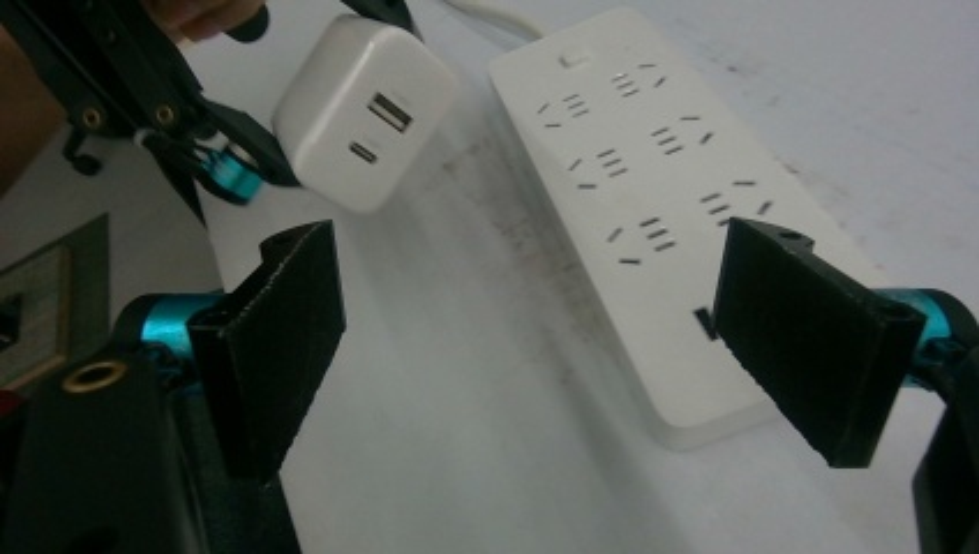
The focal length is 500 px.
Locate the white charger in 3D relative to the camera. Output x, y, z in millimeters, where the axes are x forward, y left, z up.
147, 36, 51
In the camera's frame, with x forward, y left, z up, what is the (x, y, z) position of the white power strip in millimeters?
207, -68, 45
